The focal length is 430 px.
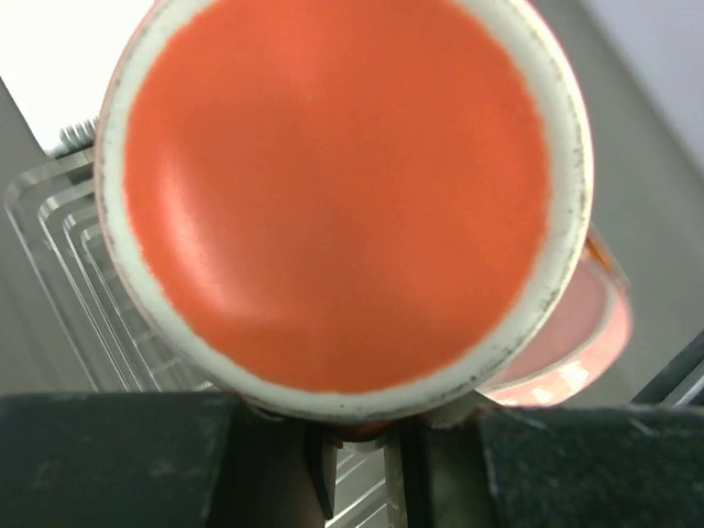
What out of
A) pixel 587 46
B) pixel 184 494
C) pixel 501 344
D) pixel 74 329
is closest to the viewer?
pixel 184 494

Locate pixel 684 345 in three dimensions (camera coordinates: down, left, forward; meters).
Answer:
(0.103, -0.413, 0.537)

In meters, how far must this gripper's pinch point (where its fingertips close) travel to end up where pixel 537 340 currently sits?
0.168

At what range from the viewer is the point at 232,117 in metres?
0.072

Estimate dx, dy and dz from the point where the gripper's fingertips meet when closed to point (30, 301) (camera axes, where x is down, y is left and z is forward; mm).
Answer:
(12, 274, 205)

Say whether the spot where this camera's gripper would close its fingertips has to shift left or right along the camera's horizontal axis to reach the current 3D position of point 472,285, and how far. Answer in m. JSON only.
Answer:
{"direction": "right", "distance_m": 0.018}

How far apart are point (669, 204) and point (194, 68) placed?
692mm

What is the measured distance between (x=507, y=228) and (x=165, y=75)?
0.063 metres

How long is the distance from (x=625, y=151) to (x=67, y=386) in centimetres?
70.1

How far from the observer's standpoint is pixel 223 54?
73 mm

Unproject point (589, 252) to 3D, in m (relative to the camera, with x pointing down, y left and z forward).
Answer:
(-0.010, -0.190, 0.350)

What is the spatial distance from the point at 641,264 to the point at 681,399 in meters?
0.169

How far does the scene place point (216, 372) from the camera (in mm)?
69

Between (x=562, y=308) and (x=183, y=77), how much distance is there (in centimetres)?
28.1

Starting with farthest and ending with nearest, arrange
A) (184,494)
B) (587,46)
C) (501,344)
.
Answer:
(587,46) → (501,344) → (184,494)

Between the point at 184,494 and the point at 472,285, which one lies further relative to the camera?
the point at 472,285

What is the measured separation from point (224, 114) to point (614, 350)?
26.4 centimetres

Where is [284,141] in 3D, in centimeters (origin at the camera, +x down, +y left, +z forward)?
(-2.1, 1.2, 7.2)

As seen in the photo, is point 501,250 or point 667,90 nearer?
point 501,250

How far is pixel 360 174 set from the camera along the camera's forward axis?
2.80 inches

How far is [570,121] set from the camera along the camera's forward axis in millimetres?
69

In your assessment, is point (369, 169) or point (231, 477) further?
point (369, 169)

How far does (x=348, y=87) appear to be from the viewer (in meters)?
0.072

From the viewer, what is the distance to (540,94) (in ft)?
0.226

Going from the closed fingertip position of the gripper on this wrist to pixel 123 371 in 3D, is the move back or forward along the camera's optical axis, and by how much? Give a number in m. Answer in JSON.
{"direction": "forward", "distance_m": 0.212}

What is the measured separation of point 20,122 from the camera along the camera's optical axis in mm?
384

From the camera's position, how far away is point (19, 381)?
340 millimetres
